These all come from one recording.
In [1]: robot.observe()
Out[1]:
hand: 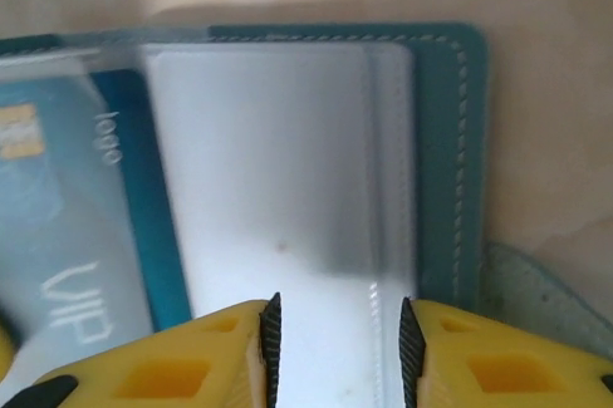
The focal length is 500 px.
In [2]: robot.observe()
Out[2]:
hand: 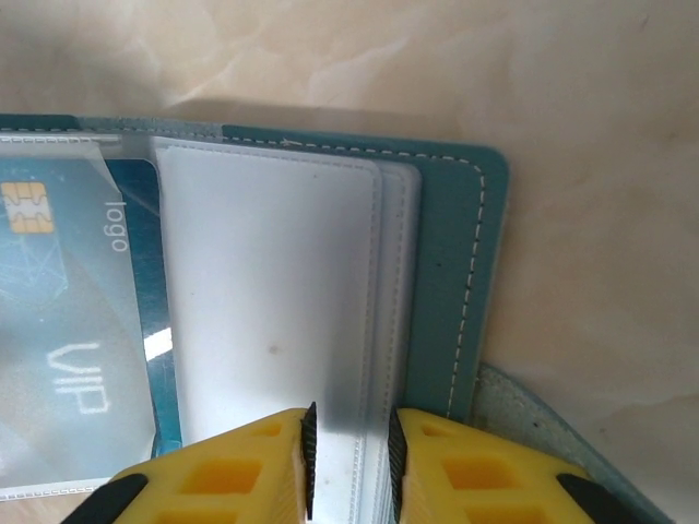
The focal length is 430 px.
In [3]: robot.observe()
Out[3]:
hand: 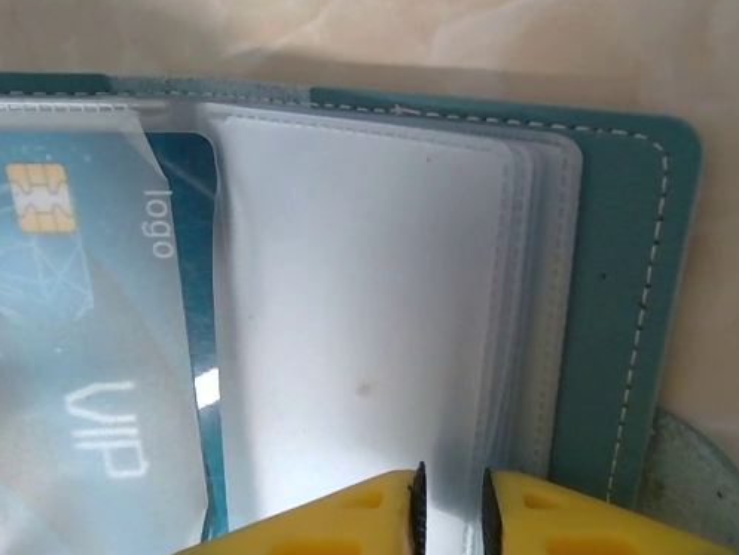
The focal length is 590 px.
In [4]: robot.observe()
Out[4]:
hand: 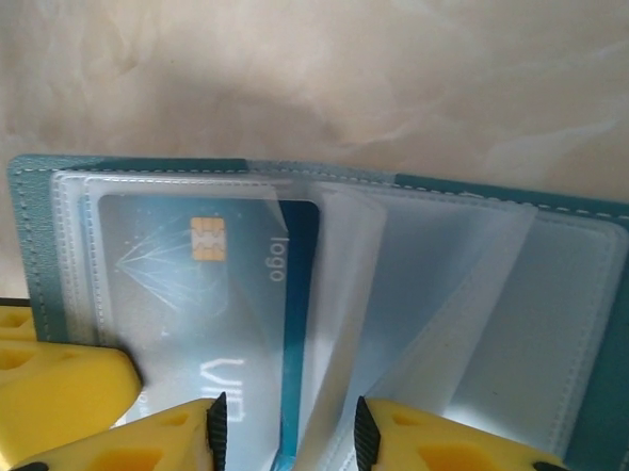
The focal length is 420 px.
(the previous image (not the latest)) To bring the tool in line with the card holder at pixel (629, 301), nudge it right.
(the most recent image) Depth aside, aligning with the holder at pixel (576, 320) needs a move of 0.06 metres right and 0.03 metres up.
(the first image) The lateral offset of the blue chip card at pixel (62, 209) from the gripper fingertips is 0.06 metres left.
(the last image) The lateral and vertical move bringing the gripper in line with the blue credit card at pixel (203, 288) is 0.02 metres left and 0.02 metres up.
